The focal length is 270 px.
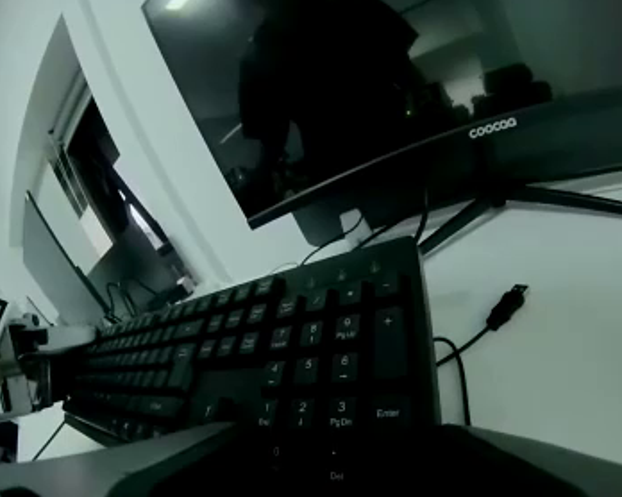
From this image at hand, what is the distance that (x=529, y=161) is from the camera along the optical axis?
27.0 centimetres

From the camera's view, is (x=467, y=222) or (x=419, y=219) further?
(x=419, y=219)

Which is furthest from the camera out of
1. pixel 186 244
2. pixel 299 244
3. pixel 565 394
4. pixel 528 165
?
pixel 186 244

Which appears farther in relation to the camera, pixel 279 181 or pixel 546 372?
pixel 279 181

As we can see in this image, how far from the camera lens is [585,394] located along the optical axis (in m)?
0.082

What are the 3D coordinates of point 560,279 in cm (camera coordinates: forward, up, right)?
(15.7, -1.7, 18.9)

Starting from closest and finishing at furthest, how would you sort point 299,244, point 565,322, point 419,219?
point 565,322
point 419,219
point 299,244

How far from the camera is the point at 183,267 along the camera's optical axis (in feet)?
2.557

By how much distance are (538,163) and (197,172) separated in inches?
26.67

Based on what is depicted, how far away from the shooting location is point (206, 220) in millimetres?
703

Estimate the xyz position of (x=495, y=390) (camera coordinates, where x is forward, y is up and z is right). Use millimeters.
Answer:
(115, -75, 101)

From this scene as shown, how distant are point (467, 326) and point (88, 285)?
811mm

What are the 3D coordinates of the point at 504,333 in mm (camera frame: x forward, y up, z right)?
(145, -52, 127)

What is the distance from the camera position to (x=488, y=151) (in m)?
0.282

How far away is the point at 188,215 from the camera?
2.364 ft

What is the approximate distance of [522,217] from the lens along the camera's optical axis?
0.258 metres

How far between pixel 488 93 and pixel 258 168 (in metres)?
0.262

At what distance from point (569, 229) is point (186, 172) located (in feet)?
2.452

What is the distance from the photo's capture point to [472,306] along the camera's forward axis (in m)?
0.184

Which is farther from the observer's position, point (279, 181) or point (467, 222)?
point (279, 181)

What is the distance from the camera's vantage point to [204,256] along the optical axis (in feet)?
2.461

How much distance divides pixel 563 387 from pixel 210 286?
2.363ft

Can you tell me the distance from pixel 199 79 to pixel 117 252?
65.1cm
